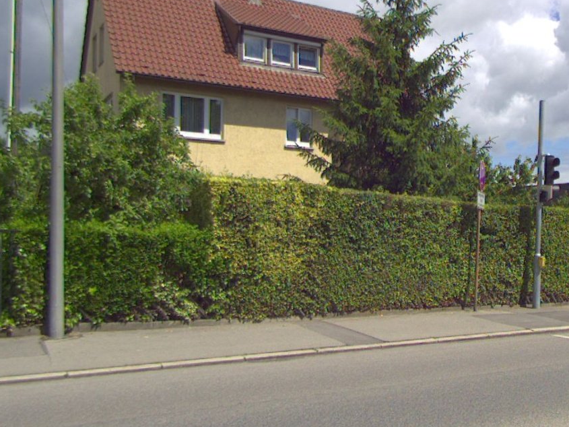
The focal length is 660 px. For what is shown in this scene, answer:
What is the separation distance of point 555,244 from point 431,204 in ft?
11.6

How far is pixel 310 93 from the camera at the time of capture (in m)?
25.3

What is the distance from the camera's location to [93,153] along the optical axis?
9.91 metres

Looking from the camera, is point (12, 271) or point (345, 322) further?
point (345, 322)

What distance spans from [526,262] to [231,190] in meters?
6.76

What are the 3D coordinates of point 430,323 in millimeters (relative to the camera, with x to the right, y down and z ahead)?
(2360, 1709, 10476)

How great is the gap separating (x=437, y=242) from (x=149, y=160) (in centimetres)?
540

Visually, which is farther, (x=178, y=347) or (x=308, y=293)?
(x=308, y=293)

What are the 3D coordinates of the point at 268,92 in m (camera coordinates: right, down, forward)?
(-0.51, -4.24, 24.97)

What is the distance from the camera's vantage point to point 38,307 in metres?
9.61

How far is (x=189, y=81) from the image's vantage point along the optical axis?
23754 mm

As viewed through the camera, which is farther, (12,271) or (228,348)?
(12,271)

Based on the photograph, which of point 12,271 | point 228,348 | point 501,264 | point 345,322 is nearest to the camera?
point 228,348

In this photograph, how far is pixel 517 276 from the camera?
13394 millimetres

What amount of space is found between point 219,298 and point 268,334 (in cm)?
152

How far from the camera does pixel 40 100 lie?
1095 cm

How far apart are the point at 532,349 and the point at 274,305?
4375mm

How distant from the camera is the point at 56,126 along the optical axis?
11.1m

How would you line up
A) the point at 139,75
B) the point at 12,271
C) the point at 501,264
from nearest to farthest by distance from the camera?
the point at 12,271, the point at 501,264, the point at 139,75

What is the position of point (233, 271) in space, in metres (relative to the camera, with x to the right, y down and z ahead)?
(-0.77, 0.89, 10.73)

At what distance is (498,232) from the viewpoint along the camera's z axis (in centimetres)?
1315

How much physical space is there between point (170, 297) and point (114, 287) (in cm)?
82

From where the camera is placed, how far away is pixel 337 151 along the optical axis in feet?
55.6
